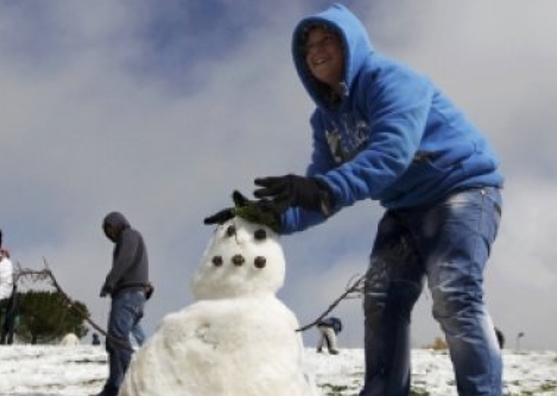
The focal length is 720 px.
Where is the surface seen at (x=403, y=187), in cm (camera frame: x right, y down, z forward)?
(79, -6, 476)

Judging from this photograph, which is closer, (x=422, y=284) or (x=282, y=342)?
(x=282, y=342)

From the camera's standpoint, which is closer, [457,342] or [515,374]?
[457,342]

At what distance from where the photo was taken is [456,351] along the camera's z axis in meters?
4.50

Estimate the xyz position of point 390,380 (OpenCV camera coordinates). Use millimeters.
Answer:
(725, 1200, 4864)

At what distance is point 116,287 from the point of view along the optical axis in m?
8.72

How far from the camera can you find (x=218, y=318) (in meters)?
4.03

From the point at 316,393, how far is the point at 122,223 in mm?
5412

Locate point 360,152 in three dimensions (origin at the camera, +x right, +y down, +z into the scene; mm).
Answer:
(500, -280, 4563)

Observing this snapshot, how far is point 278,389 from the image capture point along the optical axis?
3.88 meters

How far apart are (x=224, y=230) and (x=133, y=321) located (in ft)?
16.5

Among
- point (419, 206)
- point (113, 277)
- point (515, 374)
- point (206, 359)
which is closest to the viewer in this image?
point (206, 359)

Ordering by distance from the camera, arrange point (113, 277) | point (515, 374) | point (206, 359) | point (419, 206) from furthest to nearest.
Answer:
point (515, 374) > point (113, 277) > point (419, 206) > point (206, 359)

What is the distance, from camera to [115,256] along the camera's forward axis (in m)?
8.87

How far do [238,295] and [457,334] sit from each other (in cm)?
133

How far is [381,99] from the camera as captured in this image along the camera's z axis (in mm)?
4527

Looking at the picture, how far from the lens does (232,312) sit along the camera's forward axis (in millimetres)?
4046

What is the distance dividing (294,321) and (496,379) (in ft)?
4.11

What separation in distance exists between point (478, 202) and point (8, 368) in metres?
10.6

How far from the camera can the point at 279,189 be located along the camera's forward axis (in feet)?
13.6

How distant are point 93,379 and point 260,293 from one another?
8.16 m

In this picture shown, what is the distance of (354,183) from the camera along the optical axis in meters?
4.22
